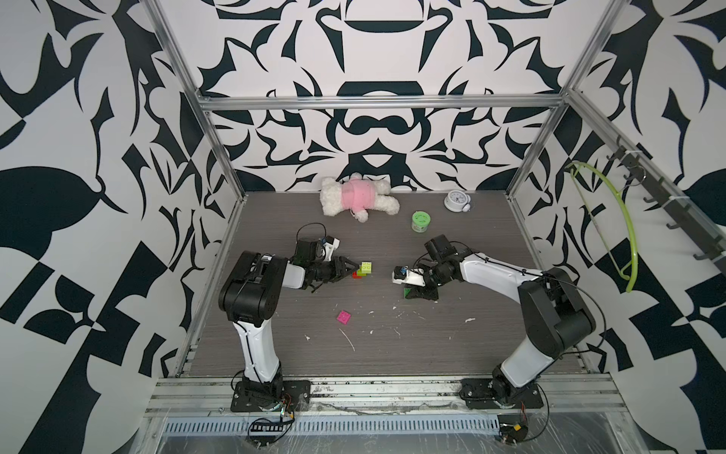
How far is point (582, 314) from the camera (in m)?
0.49
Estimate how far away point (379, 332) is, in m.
0.86
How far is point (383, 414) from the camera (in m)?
0.73
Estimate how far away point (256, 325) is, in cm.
53.2
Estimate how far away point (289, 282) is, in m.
0.68
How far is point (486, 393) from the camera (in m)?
0.75
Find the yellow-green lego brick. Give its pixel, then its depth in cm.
(365, 268), 93.8 cm
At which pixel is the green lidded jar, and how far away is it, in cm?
(421, 219), 108.5 cm
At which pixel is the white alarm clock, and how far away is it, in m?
(457, 200), 1.160 m
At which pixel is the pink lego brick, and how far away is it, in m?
(343, 317), 0.871 m
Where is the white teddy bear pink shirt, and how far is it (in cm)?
(358, 196), 109.9 cm
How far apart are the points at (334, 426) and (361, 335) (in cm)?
23.3
